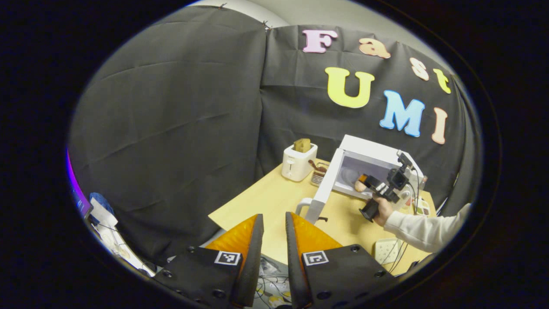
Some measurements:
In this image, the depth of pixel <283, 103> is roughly 102.6 centimetres.
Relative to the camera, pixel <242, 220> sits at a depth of 47.9 centimetres.
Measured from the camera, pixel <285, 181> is 74.2 centimetres away.
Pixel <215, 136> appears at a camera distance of 81.3 centimetres.
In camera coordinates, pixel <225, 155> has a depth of 92.1 centimetres.
